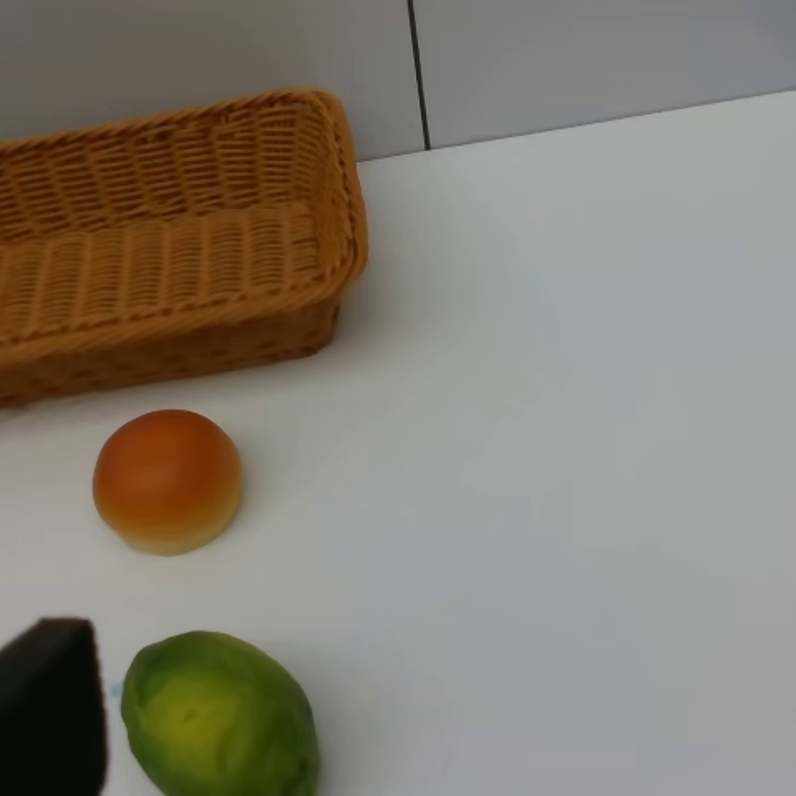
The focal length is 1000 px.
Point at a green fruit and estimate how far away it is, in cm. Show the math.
Position in the image: (219, 718)
Edges: (120, 713), (312, 713)
Apparent size = 312 - 120 = 192 px
True size ≈ 6.8 cm
Depth = focal length * true size / apparent size = 1000 * 6.8 / 192 = 35.4 cm
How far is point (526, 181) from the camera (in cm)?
63.9
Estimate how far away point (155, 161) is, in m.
0.635
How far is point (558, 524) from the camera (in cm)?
45.1
